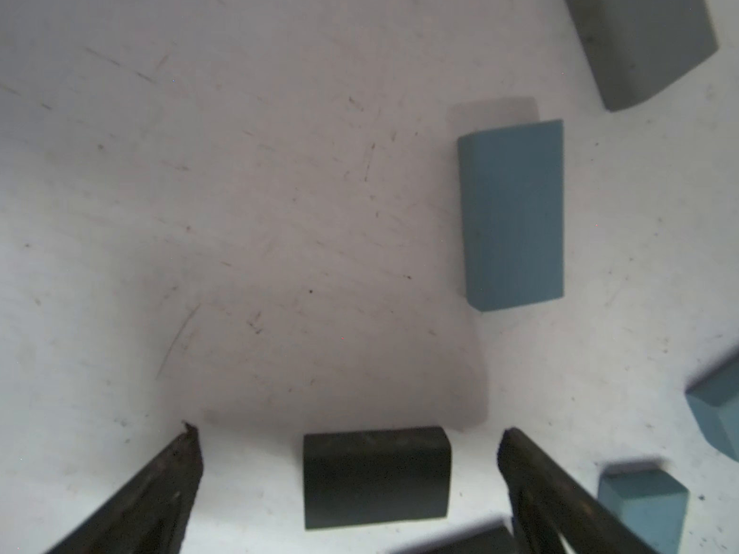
[request] If the black eraser @ (378, 478) were nudged slightly to the right in the image, would the gap between it and the blue eraser @ (509, 215) in the photo shrink?
1: no 2: yes
[reply] 2
[request] After swapping the positions of the blue eraser @ (509, 215) and the black eraser @ (378, 478) in an editor, which side of the blue eraser @ (509, 215) is the black eraser @ (378, 478) on, left or right?
1: right 2: left
[reply] 1
